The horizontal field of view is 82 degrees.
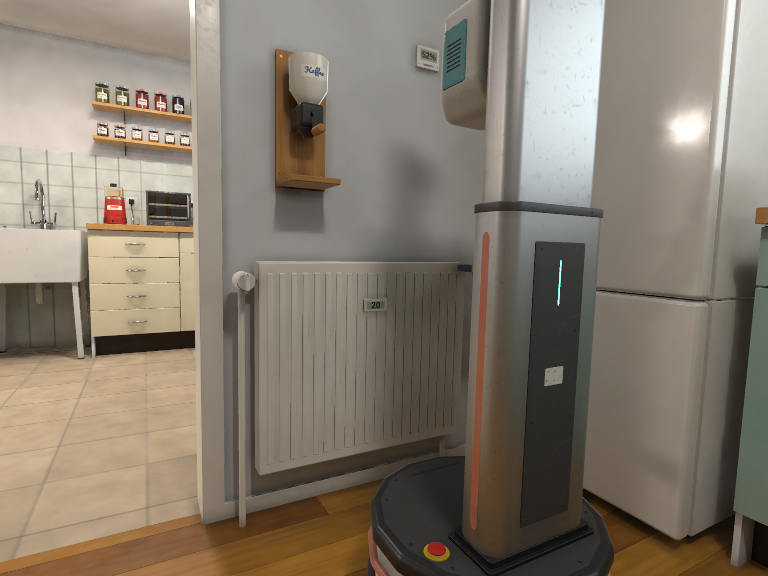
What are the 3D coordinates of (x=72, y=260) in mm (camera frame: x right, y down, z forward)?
(-2029, -179, 2878)

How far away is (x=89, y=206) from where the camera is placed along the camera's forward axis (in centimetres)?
338.1

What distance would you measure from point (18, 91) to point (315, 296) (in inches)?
131.82

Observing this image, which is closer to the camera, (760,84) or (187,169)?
(760,84)

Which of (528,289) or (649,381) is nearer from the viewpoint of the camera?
(528,289)

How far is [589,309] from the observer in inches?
32.37

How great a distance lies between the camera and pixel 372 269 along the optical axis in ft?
4.409

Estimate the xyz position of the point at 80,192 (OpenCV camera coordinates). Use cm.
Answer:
(-229.9, -72.4, 334.7)

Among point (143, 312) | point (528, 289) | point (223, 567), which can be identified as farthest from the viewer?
point (143, 312)

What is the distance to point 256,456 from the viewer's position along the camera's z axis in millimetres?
1260

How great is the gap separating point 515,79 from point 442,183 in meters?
0.829

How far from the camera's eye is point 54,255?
282.9 centimetres

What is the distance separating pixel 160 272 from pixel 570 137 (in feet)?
9.963

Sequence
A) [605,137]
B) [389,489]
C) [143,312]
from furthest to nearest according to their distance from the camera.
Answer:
[143,312]
[605,137]
[389,489]

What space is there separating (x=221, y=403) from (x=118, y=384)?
5.285 feet

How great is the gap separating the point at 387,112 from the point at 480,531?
46.92 inches

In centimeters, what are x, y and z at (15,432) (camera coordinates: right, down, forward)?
(-152.2, 59.7, 182.5)

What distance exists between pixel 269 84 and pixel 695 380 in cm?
138.1

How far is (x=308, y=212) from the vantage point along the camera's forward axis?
1325mm

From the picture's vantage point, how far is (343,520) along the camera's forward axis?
4.230 feet

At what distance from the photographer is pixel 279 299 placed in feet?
3.981

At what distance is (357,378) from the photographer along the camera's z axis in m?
1.349
